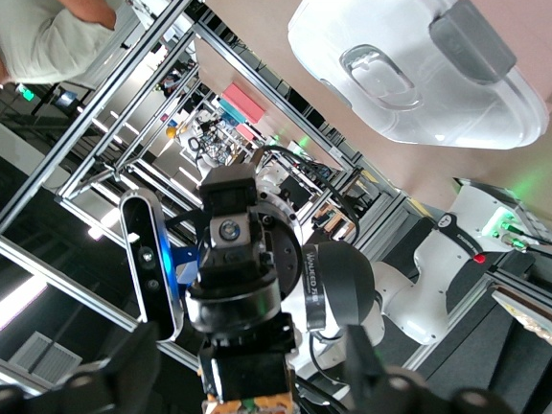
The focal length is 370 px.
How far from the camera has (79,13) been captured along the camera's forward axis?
1204 mm

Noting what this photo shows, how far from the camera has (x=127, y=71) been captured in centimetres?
129.5

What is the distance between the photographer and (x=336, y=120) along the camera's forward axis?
1.37 metres

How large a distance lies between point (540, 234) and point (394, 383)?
92.9cm

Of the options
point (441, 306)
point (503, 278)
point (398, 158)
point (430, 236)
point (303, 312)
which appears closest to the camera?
point (303, 312)

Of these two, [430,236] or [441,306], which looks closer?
[441,306]

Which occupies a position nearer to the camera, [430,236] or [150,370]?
[150,370]

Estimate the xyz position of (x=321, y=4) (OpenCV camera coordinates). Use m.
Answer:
(0.046, -0.206, 0.371)

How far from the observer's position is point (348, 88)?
0.51 metres

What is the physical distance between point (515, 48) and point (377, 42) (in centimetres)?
12.2

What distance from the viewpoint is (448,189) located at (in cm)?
110.8

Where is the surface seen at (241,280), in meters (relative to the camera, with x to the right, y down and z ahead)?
(-0.019, 0.042, 0.213)

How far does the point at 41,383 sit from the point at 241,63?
180.4 centimetres

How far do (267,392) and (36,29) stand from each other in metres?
1.50

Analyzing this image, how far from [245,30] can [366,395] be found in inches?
51.32

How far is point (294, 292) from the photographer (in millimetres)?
376

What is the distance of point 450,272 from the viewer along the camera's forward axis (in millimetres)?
870

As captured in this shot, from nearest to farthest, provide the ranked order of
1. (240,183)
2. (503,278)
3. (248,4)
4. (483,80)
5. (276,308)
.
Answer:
1. (276,308)
2. (240,183)
3. (483,80)
4. (248,4)
5. (503,278)

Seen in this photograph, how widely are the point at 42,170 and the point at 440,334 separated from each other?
4.475ft

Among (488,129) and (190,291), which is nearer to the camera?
(190,291)

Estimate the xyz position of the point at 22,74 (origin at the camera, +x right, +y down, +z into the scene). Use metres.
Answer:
(-0.926, -0.485, 1.342)

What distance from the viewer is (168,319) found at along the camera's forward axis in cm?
26.5

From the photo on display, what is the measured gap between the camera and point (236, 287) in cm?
21.1
